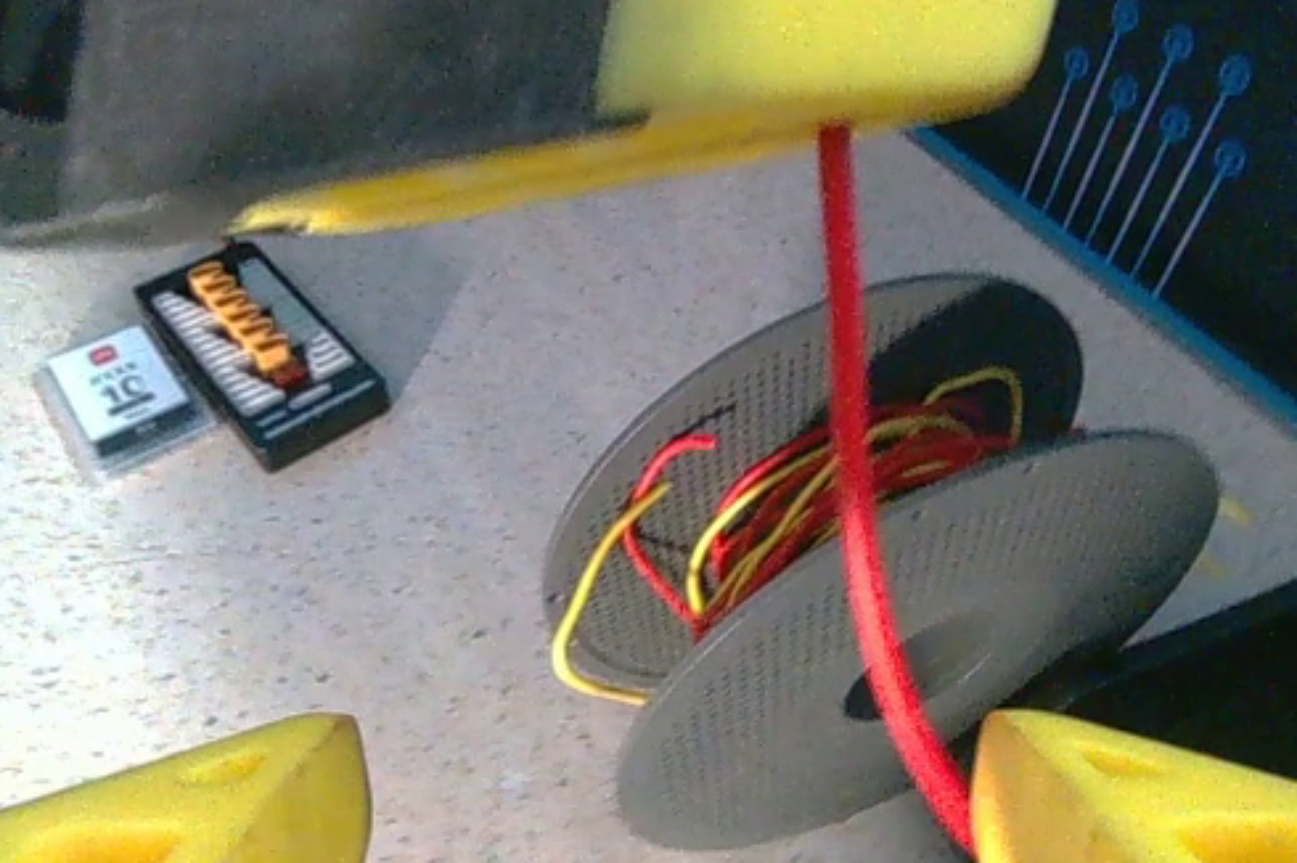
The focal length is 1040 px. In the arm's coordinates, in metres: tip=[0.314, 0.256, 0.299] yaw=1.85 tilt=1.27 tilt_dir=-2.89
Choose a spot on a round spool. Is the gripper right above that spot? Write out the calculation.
Round spool: at (970, 610)
Going straight down, the gripper lands: below the picture
Error right in the picture ≈ 0.099 m
Error up in the picture ≈ 0.124 m
Picture right, in the arm's axes = (cos(yaw), sin(yaw)) = (cos(1.85), sin(1.85)) = (-0.276, 0.961)
Picture up, in the arm's axes = (-sin(yaw), cos(yaw)) = (-0.961, -0.276)
Move = error right × picture right + error up × picture up = 0.099 × (-0.276, 0.961) + 0.124 × (-0.961, -0.276) = (-0.146, 0.061) m
Target = tip + move = (0.314, 0.256) + (-0.146, 0.061) = (0.168, 0.317) m
Length of the move = √((-0.146)² + 0.061²) = 0.158 m
Lined up (within 0.02 m)? 0.158 ≥ 0.02, so no
